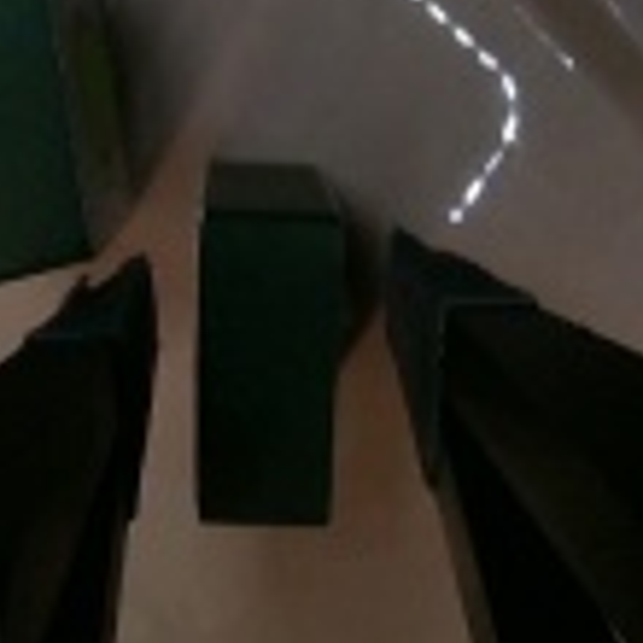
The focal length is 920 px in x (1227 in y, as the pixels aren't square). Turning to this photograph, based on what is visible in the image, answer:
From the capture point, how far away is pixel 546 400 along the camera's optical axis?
96 mm

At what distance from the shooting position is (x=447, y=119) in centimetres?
17.0

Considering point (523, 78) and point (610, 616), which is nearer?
point (610, 616)

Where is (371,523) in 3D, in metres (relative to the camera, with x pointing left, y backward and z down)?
(-0.009, -0.183, 0.029)

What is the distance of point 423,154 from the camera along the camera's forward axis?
171 mm

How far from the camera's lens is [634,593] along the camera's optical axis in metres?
0.080

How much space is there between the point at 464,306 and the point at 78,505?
0.166ft

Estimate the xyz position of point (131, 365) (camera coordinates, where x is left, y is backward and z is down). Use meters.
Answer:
(0.026, -0.126, 0.005)

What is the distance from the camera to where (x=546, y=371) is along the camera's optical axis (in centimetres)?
10.1

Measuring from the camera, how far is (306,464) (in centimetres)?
14.4

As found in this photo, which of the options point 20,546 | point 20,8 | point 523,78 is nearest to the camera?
point 20,546

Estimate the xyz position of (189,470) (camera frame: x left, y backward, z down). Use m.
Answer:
(0.026, -0.180, 0.022)

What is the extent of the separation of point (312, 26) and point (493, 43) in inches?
1.31

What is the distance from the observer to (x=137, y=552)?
183 millimetres

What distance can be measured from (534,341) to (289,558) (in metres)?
0.089

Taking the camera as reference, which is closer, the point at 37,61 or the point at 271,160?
the point at 37,61

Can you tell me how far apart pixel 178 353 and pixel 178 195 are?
0.90 inches

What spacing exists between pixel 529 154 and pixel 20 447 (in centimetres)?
11.2

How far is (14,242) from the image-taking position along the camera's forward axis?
0.414 ft

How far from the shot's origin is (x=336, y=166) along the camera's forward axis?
17.1cm

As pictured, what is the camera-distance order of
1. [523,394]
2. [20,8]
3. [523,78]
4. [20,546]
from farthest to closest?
[523,78]
[20,8]
[523,394]
[20,546]

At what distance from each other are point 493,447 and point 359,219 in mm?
71

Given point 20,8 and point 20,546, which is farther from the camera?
point 20,8
